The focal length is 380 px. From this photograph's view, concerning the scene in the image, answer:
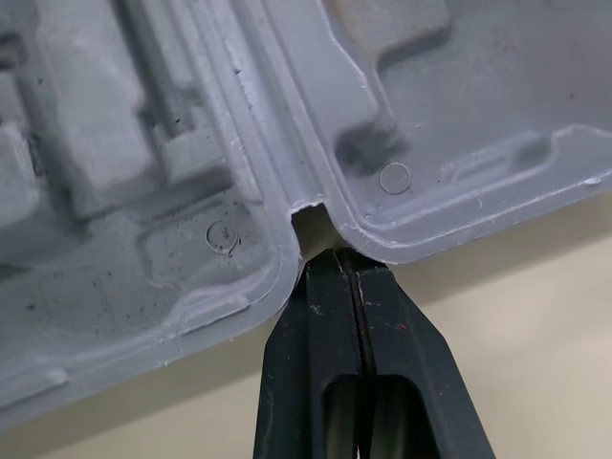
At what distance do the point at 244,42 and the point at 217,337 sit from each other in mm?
63

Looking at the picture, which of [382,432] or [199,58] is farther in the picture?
[199,58]

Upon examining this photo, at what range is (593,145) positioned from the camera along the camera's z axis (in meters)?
0.084

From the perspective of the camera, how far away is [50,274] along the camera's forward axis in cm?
10.2

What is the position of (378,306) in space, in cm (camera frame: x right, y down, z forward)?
(1.2, 1.3, 6.7)

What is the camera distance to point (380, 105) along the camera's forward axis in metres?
0.087

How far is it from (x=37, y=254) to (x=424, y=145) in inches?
4.22

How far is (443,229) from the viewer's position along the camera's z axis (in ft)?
0.263

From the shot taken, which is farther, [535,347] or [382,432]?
[535,347]

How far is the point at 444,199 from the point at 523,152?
0.025 metres

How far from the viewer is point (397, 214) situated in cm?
8.8

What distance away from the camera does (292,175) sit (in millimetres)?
78

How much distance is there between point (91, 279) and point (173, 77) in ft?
0.191

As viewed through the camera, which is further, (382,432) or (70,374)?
(70,374)

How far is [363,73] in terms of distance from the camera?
85mm

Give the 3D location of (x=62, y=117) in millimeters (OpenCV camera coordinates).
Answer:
(-58, -27, 87)

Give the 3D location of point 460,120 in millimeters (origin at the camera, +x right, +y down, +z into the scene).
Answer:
(39, -29, 99)

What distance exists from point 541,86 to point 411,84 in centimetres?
3.5

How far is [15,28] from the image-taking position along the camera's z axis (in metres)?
0.092

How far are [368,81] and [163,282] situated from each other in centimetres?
7.2

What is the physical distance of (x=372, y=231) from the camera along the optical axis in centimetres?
7.9
